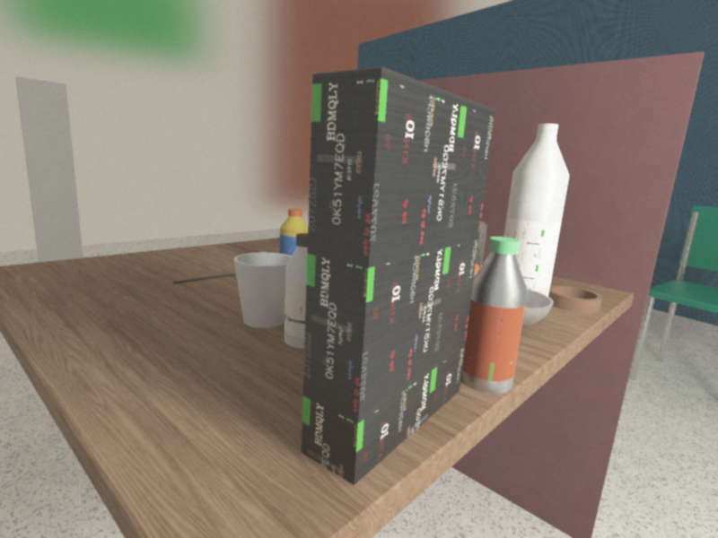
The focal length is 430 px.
Query: Length of the straight line joining the bottle @ [538, 208] and the cup @ [262, 288]? No need to be exact. Say it as you would aloud.
Result: eighteen inches
Query: How far is the point at [529, 95] to the box @ [387, 259]? No need to be exact. Say it as you would aloud.
Result: thirty-nine inches
Query: Compute the depth of the bottle @ [538, 208] in camera coordinates. No need to be exact. Say it as you would aloud.
Result: twenty-seven inches
Query: For this image, determine the depth of the box @ [387, 259]. No need to be exact. Say it as you would aloud.
Result: eleven inches
Query: Quick one: depth of the cup @ [262, 288]? No need to be exact. Say it as you would aloud.
Result: twenty-three inches
Query: Q: distance between the point at [433, 463] and the point at [264, 457]? No need to be exact. Say it as you would aloud.
Result: five inches
